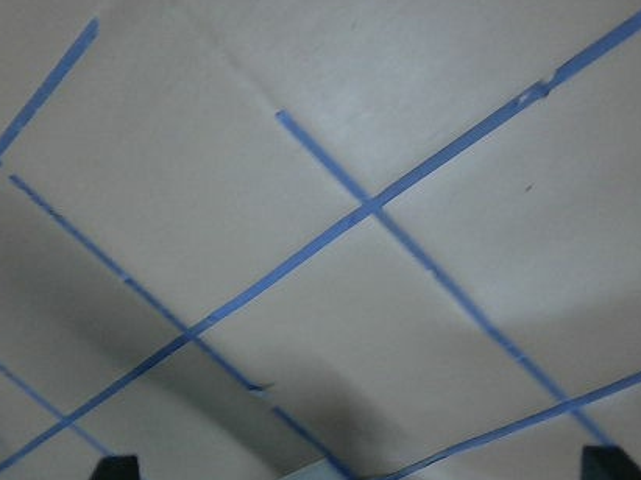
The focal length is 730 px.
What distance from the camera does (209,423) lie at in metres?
0.762

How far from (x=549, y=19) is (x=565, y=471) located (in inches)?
16.50

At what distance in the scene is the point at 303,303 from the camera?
0.633m

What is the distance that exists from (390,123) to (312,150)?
2.53 inches

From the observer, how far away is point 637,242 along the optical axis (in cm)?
52.2

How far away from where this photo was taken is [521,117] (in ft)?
1.604

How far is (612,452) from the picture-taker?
0.142 meters

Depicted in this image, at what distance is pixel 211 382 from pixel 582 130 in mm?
429

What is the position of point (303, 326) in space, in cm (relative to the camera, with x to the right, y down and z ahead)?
(-1.5, 7.7, 64.9)

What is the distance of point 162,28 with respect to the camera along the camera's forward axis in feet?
1.684

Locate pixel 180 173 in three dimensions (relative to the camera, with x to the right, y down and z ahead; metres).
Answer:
(-0.114, -0.054, 0.585)

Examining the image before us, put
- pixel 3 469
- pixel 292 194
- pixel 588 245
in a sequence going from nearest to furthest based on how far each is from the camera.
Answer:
pixel 588 245, pixel 292 194, pixel 3 469

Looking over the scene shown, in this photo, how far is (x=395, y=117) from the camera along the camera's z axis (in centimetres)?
51.0

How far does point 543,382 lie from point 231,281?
27.8 centimetres

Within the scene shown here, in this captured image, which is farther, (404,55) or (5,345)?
(5,345)

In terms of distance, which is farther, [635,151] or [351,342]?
[351,342]

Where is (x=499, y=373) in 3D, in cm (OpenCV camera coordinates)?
(15.2, 11.3, 62.5)

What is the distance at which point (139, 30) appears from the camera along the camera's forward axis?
1.702 ft

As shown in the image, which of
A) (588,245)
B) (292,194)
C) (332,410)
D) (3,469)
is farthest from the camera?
(3,469)

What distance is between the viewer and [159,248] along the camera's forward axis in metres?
0.637

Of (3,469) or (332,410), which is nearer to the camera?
(332,410)

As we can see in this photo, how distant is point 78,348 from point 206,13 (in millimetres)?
403

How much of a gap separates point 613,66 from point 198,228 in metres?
0.342
